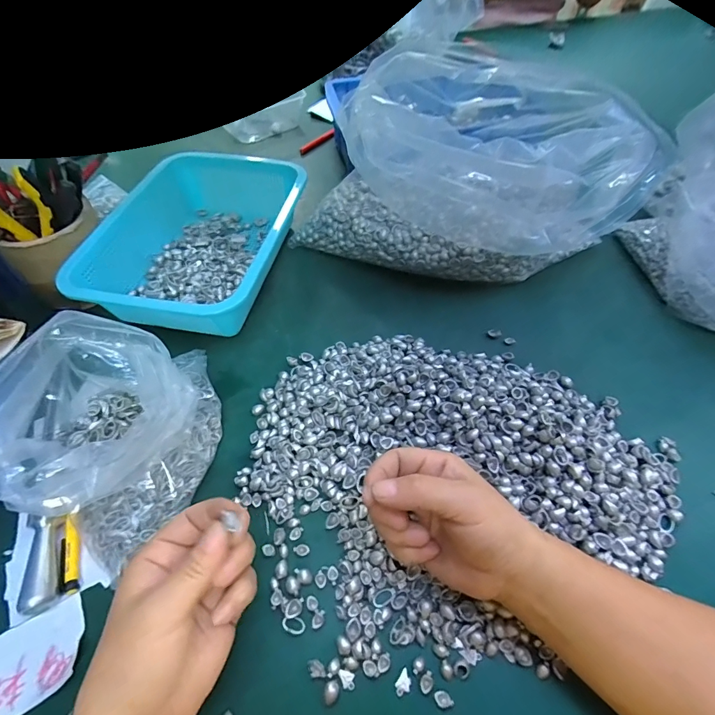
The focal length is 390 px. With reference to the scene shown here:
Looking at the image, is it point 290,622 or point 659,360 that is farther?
point 659,360

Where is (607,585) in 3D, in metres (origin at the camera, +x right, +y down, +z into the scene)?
(0.142, 0.130, 0.223)

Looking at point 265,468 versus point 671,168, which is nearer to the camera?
point 265,468

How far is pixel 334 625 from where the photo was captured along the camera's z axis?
0.878 ft

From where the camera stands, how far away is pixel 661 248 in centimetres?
44.2

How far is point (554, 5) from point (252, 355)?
4.356 ft

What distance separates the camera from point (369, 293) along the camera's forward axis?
1.542 feet

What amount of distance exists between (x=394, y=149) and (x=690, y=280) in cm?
32.1

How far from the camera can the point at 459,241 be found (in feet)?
1.34

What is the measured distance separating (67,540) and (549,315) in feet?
1.59

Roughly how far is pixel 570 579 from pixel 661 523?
5.43 inches

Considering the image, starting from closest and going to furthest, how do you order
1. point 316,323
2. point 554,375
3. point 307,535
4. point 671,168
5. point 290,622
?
point 290,622
point 307,535
point 554,375
point 316,323
point 671,168

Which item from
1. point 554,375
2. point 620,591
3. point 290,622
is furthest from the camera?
point 554,375

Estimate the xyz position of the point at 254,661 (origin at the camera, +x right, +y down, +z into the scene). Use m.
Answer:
(-0.068, 0.199, 0.256)

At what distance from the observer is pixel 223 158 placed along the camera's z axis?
49.8cm

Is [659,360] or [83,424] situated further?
[659,360]

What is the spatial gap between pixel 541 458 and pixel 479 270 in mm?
212

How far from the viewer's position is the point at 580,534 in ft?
0.95

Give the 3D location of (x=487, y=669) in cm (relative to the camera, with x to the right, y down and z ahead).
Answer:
(8.4, 20.2, 25.3)

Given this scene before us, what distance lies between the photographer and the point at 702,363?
0.37 m

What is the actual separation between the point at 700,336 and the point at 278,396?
419 millimetres

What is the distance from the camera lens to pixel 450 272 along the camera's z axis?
428 mm

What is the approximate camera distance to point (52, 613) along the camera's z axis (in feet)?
0.90
